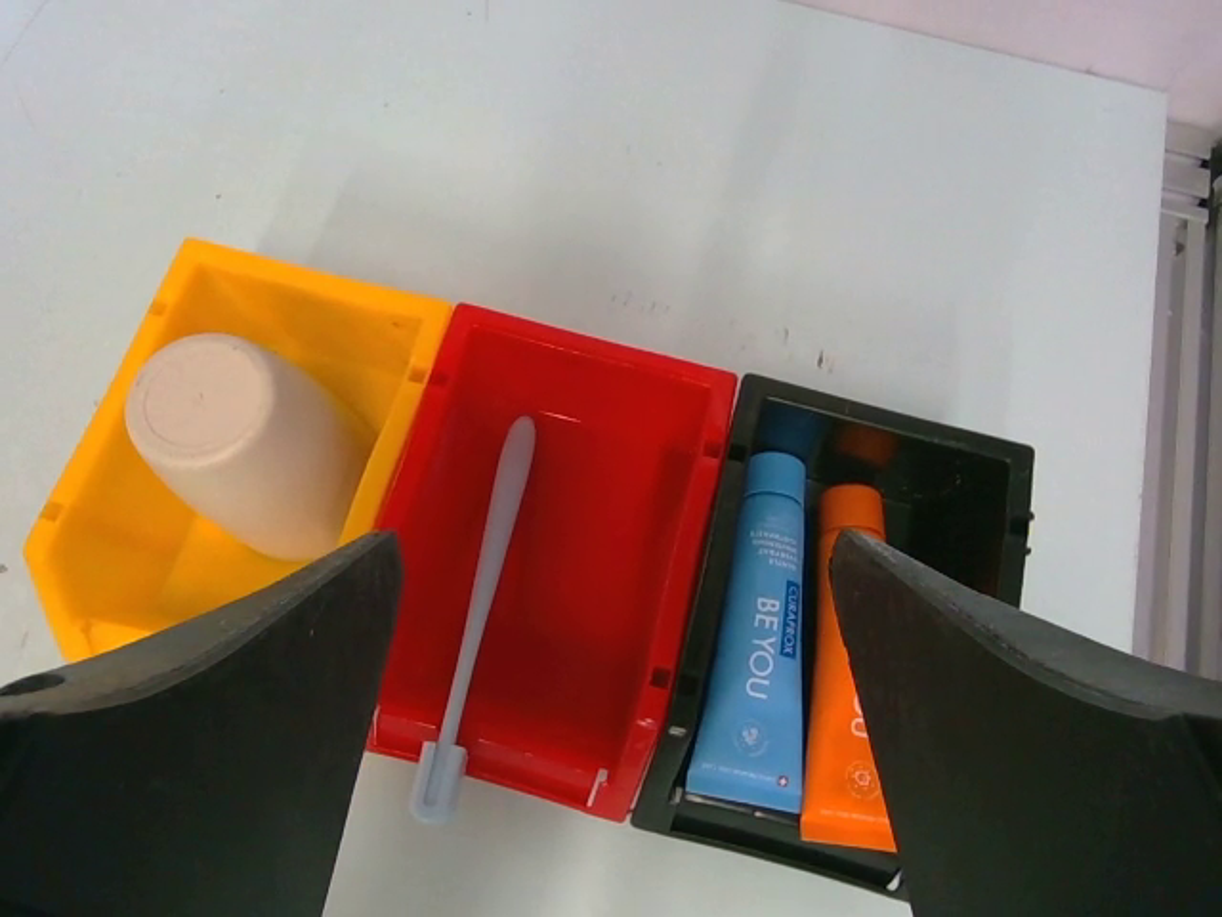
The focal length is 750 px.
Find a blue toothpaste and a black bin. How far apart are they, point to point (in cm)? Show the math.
Blue toothpaste: pixel (749, 740), depth ≈ 29.1 cm
Black bin: pixel (957, 486), depth ≈ 32.2 cm
Difference in the image plane ≈ 13.7 cm
Depth difference = 32.2 - 29.1 = 3.1 cm
Distance = sqrt(difference in the image plane^2 + depth difference^2) = sqrt(13.7^2 + 3.1^2) = 14.0 cm
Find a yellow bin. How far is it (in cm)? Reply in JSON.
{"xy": [125, 564], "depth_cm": 31.4}
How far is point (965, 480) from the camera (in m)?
0.314
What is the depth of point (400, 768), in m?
0.328
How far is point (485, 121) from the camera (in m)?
0.434
